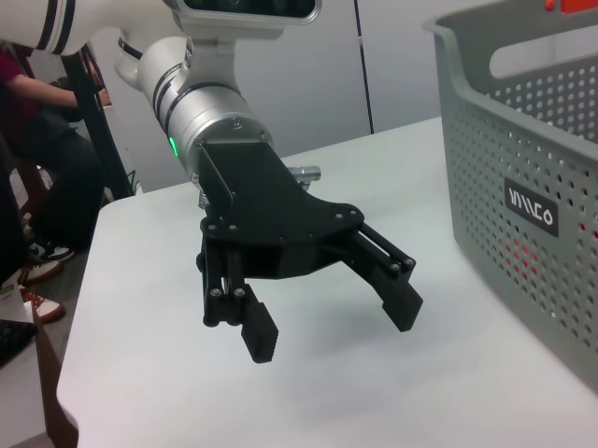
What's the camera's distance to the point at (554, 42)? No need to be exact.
889 mm
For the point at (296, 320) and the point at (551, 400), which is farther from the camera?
The point at (296, 320)
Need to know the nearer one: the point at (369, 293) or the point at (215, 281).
The point at (215, 281)
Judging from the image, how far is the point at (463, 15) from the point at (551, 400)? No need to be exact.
298 mm
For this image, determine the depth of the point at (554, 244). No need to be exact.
331 mm
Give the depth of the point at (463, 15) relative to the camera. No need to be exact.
458 mm
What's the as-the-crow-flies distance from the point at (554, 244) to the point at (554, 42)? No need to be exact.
677 mm
